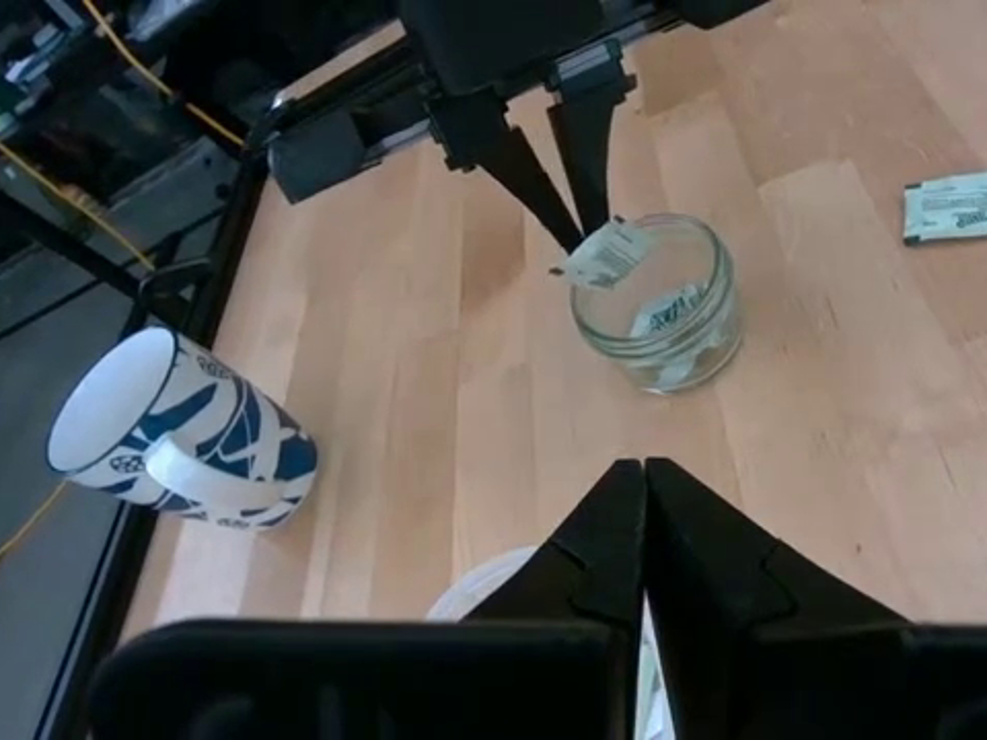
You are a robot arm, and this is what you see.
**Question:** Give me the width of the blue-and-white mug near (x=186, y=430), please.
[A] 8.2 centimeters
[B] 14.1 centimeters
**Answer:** [A]

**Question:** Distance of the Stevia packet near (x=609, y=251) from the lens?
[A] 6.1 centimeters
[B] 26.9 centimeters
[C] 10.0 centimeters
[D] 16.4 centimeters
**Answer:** [B]

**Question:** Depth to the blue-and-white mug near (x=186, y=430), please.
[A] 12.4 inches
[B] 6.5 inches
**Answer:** [A]

